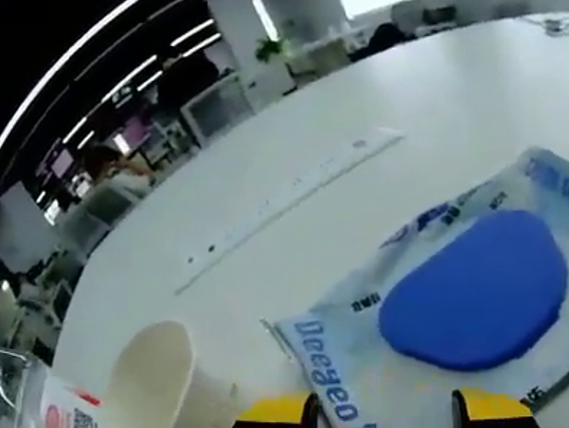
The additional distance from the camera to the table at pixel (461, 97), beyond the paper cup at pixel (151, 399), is 23cm.
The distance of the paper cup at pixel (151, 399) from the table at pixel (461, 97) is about 43cm.
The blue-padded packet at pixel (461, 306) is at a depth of 12cm.
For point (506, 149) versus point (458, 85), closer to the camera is point (506, 149).
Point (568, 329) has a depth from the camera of 8cm.
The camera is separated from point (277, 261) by 25cm.
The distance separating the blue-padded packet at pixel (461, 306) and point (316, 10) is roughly 509cm.
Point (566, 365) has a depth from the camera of 7cm.
